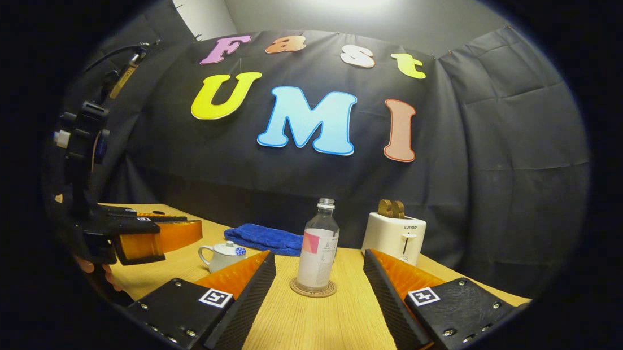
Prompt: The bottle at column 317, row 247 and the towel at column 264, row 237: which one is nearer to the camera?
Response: The bottle

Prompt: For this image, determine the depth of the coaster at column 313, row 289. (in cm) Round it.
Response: 25 centimeters

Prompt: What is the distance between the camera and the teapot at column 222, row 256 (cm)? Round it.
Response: 24 centimeters

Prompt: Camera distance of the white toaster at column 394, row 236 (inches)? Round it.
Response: 14 inches

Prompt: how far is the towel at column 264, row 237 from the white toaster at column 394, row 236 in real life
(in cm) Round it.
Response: 35 centimeters

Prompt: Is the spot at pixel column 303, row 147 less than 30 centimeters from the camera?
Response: Nope

